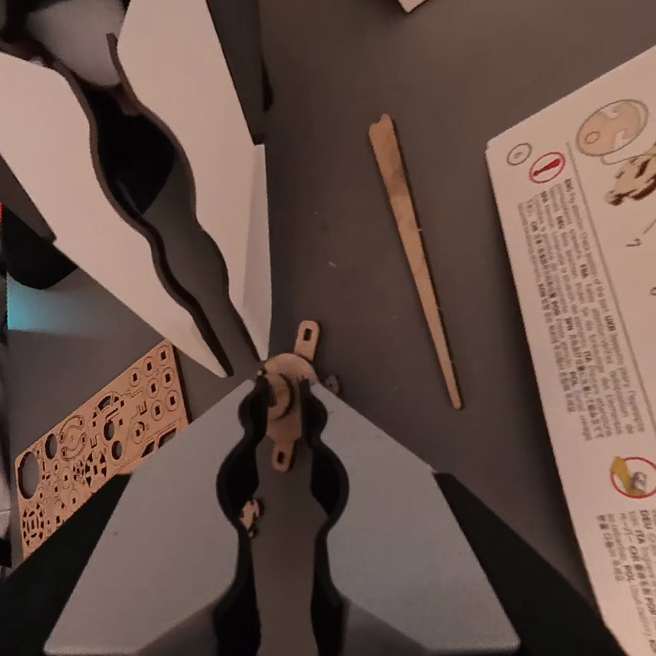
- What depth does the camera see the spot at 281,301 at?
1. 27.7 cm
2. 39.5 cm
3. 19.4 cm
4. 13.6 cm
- 3. 19.4 cm
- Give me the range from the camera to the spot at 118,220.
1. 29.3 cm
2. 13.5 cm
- 2. 13.5 cm
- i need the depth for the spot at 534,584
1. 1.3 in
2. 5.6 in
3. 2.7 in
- 3. 2.7 in
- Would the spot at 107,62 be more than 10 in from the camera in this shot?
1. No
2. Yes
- 1. No
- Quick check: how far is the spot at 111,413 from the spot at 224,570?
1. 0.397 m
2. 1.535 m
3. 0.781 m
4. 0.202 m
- 4. 0.202 m
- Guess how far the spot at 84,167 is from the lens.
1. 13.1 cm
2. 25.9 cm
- 1. 13.1 cm
